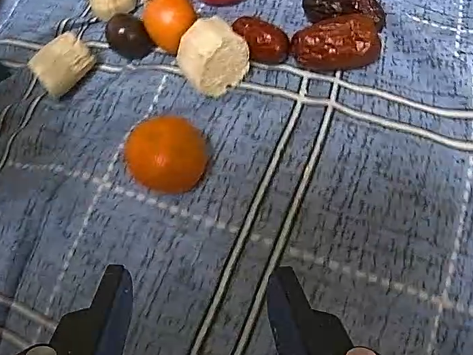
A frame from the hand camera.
Q1. Suppose someone pokes the dark round fruit at (125, 34) so it slides left in the picture; does it go away from the centre or toward the centre of the frame? Answer in JSON.
A1. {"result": "away from the centre"}

Q2. Working up from the photo's lower edge, would the dark round fruit at (125, 34) be met later than the orange at (167, 148)? Answer in JSON.
A2. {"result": "yes"}

